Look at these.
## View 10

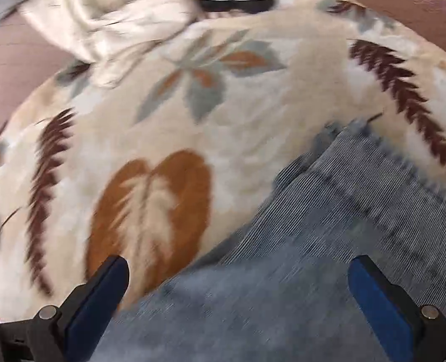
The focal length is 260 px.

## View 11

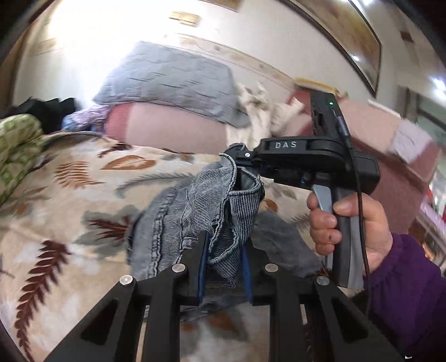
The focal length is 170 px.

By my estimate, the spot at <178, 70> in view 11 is 0.557 m from the camera.
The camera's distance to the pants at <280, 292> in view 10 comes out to 0.147 m.
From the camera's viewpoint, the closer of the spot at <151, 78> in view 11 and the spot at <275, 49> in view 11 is the spot at <151, 78> in view 11.
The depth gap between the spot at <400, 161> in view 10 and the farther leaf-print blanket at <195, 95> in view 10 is 0.093 m.
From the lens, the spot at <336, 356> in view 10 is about 0.115 m away.
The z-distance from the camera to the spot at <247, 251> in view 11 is 0.098 m.
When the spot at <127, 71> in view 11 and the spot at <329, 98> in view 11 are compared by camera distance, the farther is the spot at <127, 71> in view 11.
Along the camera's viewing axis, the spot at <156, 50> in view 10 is 0.304 m out.
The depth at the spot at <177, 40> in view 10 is 0.307 m.
